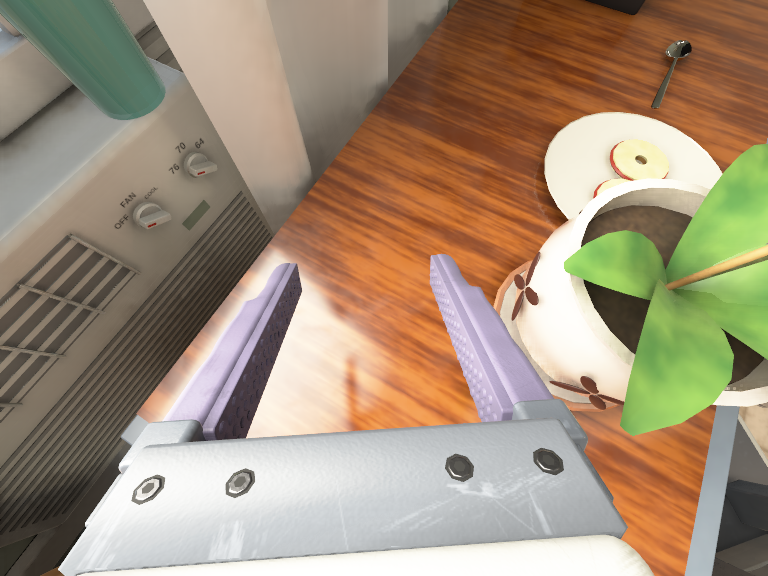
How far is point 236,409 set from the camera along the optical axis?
87 mm

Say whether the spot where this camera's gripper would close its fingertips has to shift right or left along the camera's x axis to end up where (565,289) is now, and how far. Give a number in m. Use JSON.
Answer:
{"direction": "right", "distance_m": 0.120}

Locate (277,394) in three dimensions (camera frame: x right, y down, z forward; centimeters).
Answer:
(-9.7, 9.7, 28.9)

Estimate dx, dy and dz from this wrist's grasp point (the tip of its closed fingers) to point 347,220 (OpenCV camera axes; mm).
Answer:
(-31, -67, 185)

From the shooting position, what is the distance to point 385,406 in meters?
0.285

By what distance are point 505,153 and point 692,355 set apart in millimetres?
311

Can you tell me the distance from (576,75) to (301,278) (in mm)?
458

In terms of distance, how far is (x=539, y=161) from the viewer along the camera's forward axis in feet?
1.249

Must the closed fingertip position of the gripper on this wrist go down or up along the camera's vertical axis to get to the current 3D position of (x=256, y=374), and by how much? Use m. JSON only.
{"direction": "down", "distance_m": 0.036}

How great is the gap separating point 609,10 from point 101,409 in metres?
0.910

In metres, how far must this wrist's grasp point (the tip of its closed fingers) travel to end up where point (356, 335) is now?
0.151

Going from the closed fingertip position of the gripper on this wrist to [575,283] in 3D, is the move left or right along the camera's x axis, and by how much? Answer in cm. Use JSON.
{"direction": "right", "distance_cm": 11.8}

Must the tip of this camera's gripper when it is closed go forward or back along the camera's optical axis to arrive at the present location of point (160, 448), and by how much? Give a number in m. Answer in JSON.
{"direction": "back", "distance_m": 0.108}

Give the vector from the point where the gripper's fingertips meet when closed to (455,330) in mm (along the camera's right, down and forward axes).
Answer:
(37, 24, -49)

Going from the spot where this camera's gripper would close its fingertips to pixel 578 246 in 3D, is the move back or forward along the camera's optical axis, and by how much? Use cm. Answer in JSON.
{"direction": "forward", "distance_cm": 1.9}

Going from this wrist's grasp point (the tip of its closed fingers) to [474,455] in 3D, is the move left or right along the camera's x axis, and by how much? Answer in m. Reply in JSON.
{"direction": "right", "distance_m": 0.026}

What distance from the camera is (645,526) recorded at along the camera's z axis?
254 mm

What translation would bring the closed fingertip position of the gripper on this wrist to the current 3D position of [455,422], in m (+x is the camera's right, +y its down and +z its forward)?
(0.073, 0.127, 0.113)

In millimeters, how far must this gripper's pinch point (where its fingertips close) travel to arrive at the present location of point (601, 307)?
144

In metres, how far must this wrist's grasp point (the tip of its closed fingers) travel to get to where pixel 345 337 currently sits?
0.152
